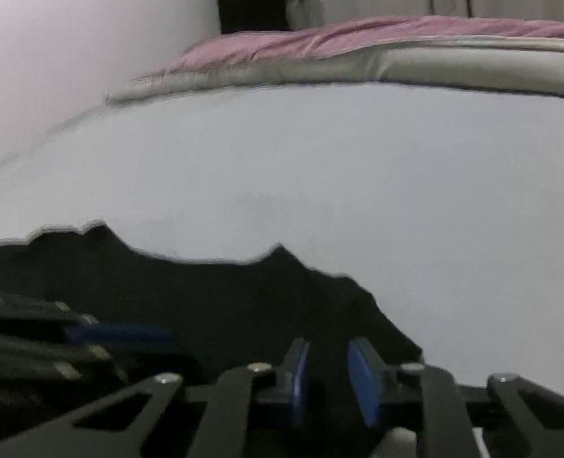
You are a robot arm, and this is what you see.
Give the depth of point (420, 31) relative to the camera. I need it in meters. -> 0.674 m
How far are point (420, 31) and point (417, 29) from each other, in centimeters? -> 1.7 cm
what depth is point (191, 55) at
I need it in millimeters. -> 1193 mm
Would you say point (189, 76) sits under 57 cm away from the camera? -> no
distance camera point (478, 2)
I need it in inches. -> 65.3 in
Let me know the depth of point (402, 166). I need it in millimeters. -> 373 mm
